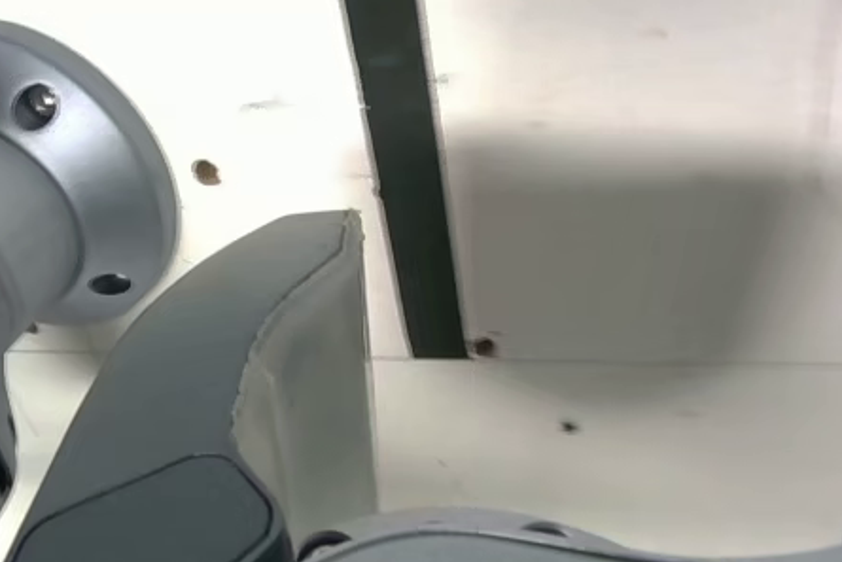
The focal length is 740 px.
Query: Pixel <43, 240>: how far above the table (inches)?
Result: about 1.5 in
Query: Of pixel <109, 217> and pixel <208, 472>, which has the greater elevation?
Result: pixel <208, 472>
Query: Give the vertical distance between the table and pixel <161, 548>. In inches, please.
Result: about 6.0 in
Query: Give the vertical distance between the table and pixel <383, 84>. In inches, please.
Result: about 0.0 in
